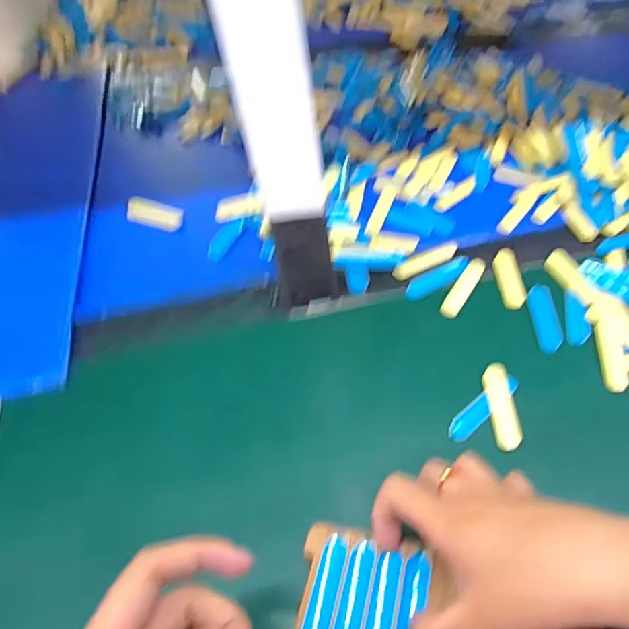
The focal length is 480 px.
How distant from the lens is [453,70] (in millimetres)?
564

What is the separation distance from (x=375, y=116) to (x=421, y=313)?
31.2 cm

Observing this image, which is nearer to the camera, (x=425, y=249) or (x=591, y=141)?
(x=425, y=249)

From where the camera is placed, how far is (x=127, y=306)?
0.438 m

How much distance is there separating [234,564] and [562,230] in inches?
15.81

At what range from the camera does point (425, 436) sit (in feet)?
1.310

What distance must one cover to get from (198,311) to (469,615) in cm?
30.7

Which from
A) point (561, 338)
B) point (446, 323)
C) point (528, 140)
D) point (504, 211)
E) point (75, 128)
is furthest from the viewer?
point (75, 128)

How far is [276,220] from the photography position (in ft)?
1.116

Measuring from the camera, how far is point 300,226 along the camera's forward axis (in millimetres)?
350

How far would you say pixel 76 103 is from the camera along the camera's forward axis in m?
0.791

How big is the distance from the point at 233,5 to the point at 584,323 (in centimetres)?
31.8

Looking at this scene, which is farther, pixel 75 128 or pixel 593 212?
pixel 75 128

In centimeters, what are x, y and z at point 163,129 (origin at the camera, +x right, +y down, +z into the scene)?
(-18.4, -23.6, 68.1)

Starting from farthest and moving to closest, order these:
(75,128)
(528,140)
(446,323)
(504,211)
(75,128), (528,140), (504,211), (446,323)

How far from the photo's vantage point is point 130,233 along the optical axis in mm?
509

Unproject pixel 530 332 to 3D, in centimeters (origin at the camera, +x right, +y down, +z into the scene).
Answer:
(17.9, 1.5, 37.3)

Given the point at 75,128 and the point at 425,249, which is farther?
the point at 75,128

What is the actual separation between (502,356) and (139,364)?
0.957ft

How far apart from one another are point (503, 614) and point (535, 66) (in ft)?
2.165

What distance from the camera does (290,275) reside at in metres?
0.378

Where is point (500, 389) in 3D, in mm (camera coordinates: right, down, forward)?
(135, 54, 328)

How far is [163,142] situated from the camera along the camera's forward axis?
68.1 centimetres
